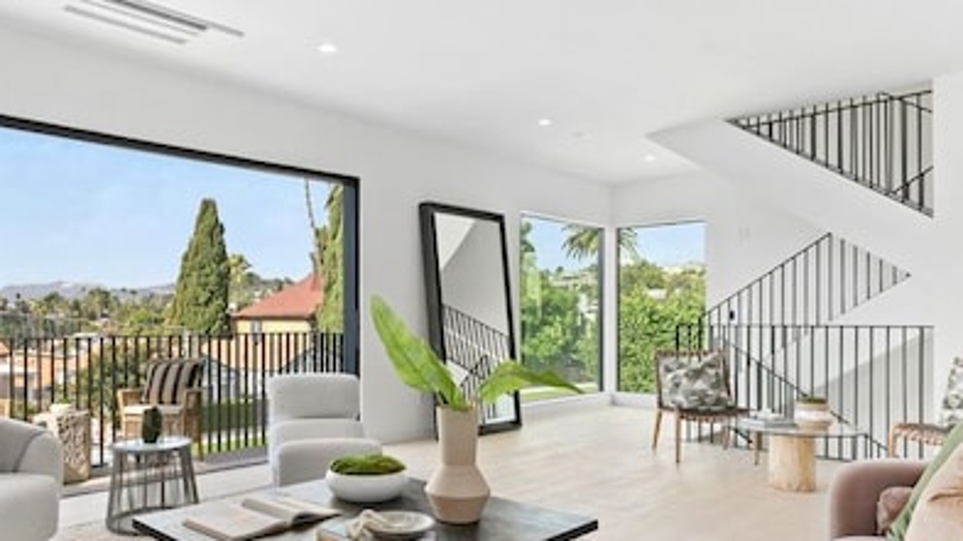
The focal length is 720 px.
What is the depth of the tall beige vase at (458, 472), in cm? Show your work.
Edges: (464, 407), (455, 525)
Real size: about 39.4 cm
Size in the image = sqrt((464 - 455)^2 + (525 - 407)^2) = 118 px
Depth = focal length * real size / size in the image = 720 * 39.4 / 118 = 240.4 cm
